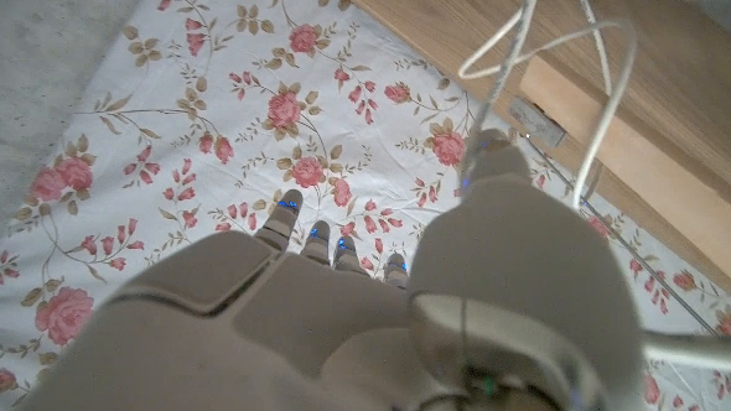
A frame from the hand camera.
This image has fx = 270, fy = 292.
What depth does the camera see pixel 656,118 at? About 12 inches.
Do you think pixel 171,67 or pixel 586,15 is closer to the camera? The nearer one is pixel 586,15.
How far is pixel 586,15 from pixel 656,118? 6 inches or so.
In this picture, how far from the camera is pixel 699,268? Maybe 18 inches.
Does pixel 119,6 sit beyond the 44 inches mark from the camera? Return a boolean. false
